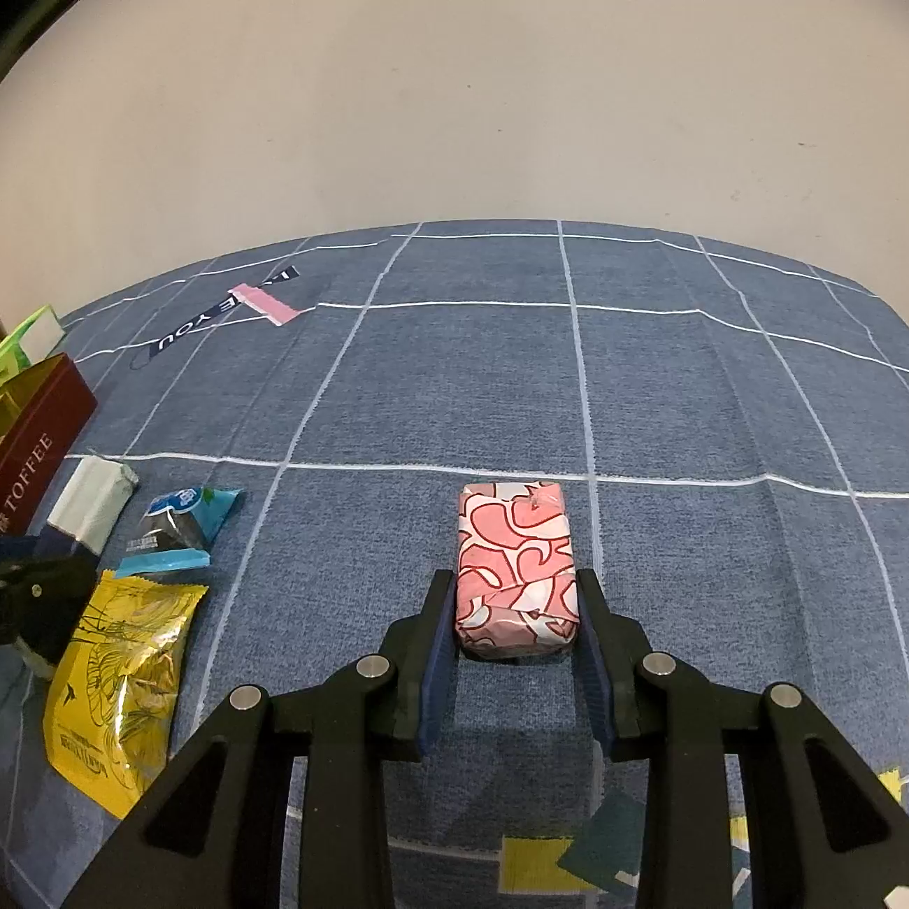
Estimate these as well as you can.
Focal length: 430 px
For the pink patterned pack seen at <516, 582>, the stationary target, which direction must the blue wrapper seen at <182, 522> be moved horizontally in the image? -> Right.
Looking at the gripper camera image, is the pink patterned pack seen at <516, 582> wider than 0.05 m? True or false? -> False.
